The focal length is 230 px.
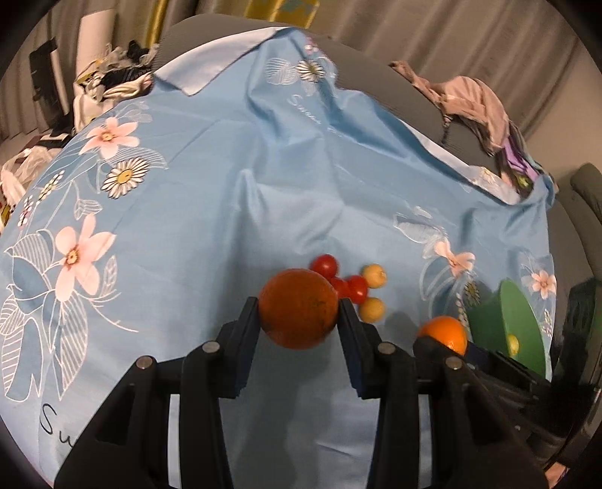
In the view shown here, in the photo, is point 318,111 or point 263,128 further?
point 318,111

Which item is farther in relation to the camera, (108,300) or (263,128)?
(263,128)

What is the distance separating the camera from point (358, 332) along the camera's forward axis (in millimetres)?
88

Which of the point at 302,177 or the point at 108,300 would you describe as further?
the point at 302,177

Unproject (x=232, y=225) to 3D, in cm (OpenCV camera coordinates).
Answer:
(-6.0, -1.8, 19.4)

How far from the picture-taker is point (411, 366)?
0.065 m

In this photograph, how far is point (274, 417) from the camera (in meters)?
0.139

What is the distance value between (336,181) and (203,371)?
0.857 ft

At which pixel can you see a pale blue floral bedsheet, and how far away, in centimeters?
[233,210], 20.3 centimeters

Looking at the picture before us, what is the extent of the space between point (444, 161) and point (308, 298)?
1.891 feet

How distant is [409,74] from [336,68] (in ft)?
0.735

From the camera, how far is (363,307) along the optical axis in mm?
212

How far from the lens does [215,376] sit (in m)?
0.067

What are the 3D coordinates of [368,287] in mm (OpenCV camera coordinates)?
(67, 41, 223)

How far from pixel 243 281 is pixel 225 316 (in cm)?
3.5

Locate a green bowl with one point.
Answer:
[516, 323]

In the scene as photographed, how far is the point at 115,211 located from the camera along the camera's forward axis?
0.181 metres

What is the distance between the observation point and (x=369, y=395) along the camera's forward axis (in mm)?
64

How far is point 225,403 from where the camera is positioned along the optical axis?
0.134 meters
